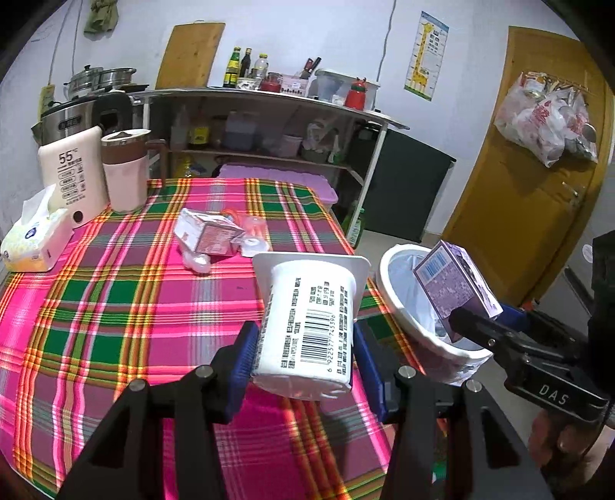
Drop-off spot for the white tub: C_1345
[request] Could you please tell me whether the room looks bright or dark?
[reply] Fairly bright
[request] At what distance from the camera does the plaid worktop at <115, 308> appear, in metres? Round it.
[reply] 0.2m
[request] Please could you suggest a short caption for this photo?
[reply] Robot gripper holding a white container over a checked tablecloth
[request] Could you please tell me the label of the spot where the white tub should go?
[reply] C_1345
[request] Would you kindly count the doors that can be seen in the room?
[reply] There is one door in view.
